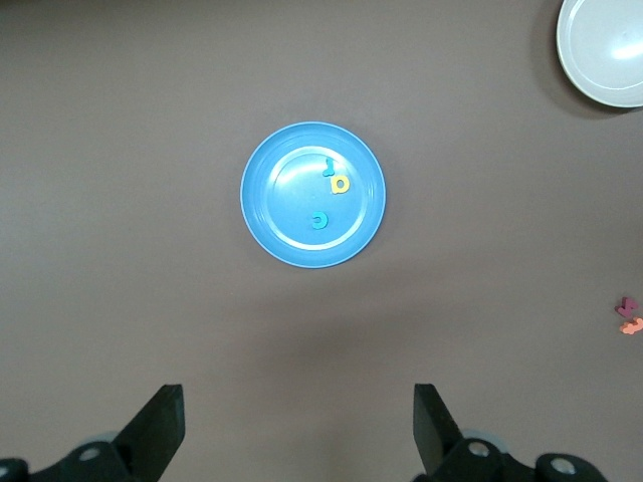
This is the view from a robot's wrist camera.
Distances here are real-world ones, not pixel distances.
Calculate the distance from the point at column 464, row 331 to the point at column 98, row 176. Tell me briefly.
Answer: Around 57.7 centimetres, point to point.
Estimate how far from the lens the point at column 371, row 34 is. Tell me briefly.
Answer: 52.3 centimetres.
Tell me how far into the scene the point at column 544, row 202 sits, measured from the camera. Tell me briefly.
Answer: Roughly 54.5 centimetres from the viewpoint.
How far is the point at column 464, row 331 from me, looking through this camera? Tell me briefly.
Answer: That's 57.1 centimetres.
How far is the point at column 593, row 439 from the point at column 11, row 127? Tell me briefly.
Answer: About 97.2 centimetres apart.
